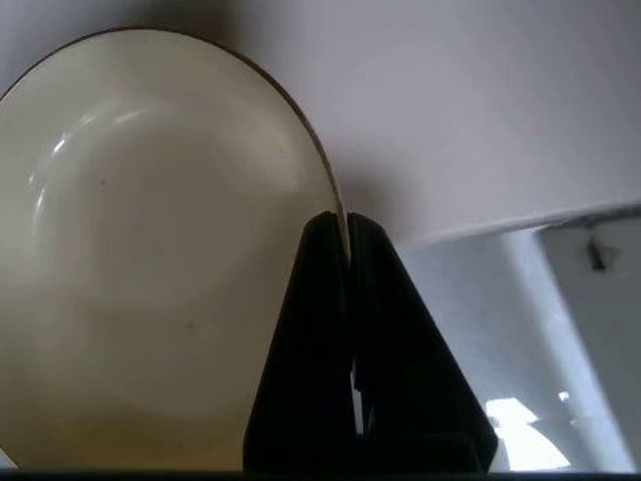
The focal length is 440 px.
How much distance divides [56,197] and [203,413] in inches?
4.16

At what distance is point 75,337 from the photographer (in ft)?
0.565

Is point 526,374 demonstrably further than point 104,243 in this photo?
Yes

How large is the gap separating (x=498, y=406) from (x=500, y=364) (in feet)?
0.189

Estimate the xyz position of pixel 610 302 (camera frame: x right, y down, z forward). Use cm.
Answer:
(23.6, 5.1, 36.0)

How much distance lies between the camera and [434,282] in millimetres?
598

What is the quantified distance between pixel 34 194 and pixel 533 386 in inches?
23.83

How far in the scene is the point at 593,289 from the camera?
1.261 feet

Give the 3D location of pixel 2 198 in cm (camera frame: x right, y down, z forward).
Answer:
(-12.4, -1.6, 16.5)

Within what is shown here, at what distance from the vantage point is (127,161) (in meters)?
0.176

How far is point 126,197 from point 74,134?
0.032m

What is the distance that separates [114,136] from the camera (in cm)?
17.5

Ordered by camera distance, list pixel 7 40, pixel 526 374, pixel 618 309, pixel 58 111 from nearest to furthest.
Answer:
pixel 58 111, pixel 7 40, pixel 618 309, pixel 526 374

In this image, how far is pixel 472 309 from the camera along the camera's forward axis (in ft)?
1.940

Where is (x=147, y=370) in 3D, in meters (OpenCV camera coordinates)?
(-0.070, 0.052, 0.172)

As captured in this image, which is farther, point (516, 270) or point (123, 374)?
point (516, 270)

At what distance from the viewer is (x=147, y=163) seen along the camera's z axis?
17.6cm

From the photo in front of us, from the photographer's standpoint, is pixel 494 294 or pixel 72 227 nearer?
pixel 72 227

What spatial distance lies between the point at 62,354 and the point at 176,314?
46 millimetres

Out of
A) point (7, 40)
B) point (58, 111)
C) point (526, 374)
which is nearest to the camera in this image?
point (58, 111)

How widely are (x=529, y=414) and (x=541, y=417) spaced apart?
0.58 inches

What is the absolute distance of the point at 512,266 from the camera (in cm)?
58.4

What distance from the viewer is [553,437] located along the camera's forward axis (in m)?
0.573
